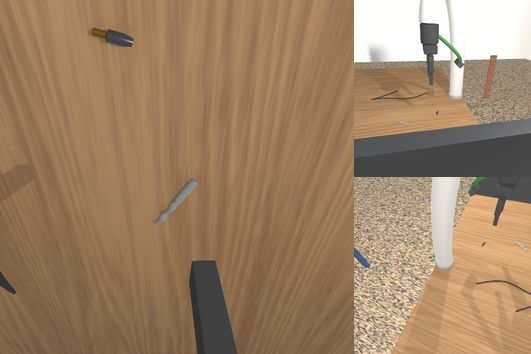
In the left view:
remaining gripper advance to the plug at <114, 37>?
7.0 inches

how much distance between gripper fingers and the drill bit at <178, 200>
9.0 inches

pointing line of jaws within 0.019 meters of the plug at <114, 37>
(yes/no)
no

